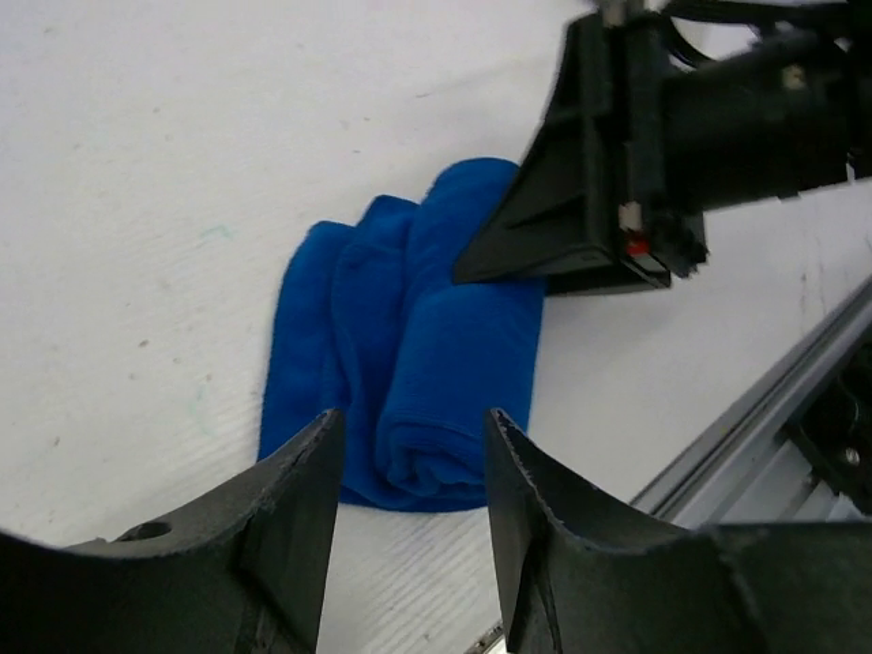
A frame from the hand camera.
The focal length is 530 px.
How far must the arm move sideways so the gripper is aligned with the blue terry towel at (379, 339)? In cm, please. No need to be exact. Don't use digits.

Two centimetres to the left.

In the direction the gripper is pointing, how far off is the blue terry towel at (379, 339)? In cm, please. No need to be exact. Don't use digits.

Nine centimetres.

